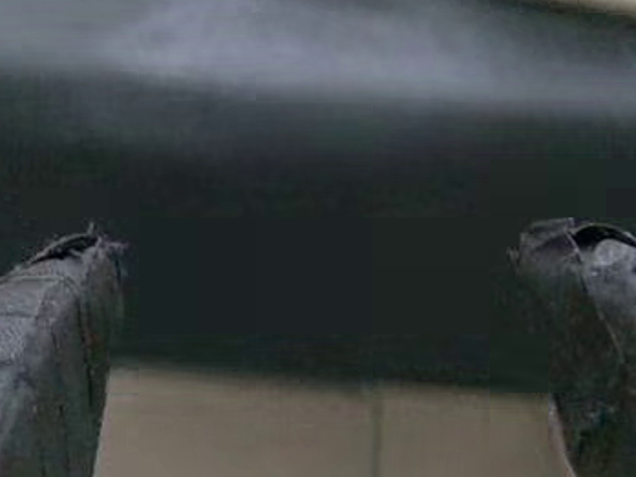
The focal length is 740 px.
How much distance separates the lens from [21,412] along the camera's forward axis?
0.068m

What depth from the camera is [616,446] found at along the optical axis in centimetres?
8.4

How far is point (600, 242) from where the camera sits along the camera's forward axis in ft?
0.307

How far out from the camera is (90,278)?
0.091 m

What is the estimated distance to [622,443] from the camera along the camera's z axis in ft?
0.271

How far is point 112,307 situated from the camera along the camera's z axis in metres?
0.102

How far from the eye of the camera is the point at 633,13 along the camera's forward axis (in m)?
0.189
